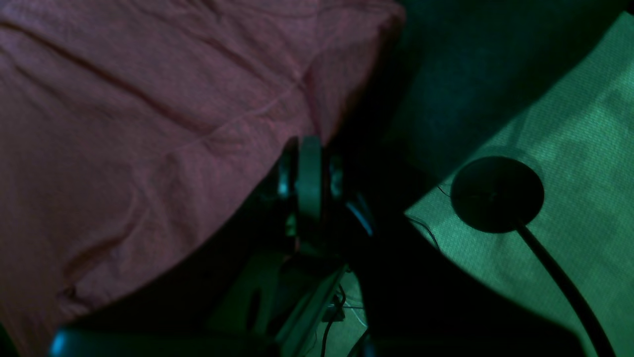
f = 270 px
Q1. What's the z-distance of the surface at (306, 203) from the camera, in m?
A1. Approx. 0.088 meters.

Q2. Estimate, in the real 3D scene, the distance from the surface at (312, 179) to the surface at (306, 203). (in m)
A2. Approx. 0.008 meters.

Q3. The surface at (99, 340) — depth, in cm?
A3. Approx. 3.8 centimeters.

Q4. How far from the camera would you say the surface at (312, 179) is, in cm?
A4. Approx. 8.7 centimeters.

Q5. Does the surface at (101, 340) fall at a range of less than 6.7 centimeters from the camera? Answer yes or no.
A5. Yes.

